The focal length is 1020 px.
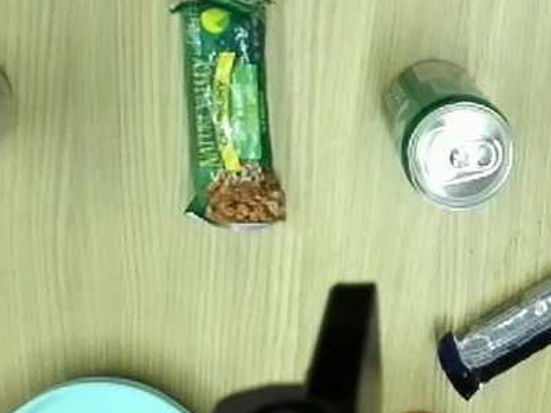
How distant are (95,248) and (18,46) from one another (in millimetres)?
120

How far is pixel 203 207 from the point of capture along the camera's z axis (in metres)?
0.582

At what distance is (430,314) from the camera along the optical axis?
0.625m

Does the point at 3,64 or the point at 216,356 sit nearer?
the point at 3,64

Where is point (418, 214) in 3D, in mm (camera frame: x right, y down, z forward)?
(85, 5, 602)

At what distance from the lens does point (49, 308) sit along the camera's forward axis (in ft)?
2.064

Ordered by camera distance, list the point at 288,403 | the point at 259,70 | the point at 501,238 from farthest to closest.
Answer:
1. the point at 501,238
2. the point at 259,70
3. the point at 288,403

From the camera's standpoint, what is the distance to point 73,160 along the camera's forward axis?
598 mm

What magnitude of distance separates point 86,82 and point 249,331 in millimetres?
174

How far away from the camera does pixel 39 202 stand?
608 mm

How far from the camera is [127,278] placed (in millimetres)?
622

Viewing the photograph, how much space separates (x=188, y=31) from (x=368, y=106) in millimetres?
107

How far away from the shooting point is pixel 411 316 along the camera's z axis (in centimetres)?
62.5

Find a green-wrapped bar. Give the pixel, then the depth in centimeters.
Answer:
[227, 111], 55.9 centimeters

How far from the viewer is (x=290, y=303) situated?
624mm

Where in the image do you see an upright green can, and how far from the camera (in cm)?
(457, 150), 47.9 cm

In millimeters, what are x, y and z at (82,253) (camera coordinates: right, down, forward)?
(-108, 27, 617)

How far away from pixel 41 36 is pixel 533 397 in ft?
1.198

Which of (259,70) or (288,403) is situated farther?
(259,70)
